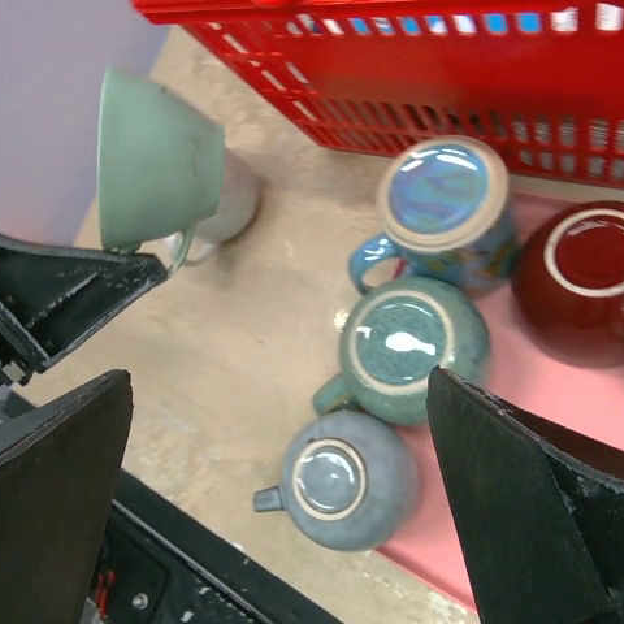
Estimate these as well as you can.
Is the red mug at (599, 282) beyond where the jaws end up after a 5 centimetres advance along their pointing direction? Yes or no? Yes
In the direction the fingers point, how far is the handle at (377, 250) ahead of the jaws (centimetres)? 18.2 centimetres
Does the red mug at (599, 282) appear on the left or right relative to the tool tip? Right
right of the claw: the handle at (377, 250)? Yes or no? Yes
